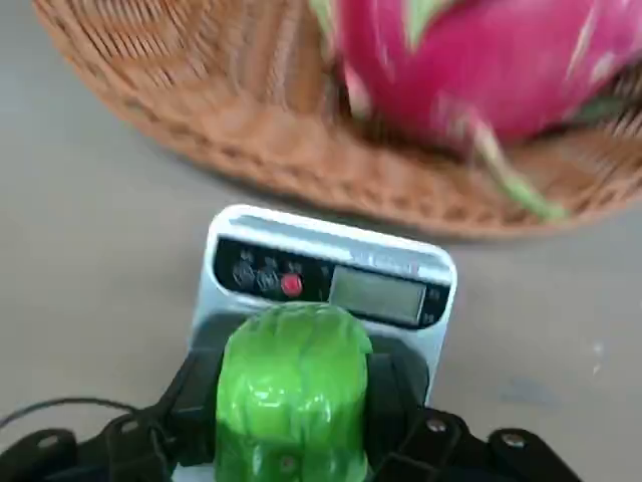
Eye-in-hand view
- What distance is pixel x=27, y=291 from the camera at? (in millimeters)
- 248 millimeters
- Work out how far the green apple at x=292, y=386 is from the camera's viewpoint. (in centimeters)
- 11 centimeters
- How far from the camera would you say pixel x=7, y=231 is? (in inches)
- 10 inches
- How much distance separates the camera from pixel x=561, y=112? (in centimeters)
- 15 centimeters
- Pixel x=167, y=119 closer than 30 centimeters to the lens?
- yes
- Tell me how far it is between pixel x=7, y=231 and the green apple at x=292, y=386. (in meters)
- 0.24 meters
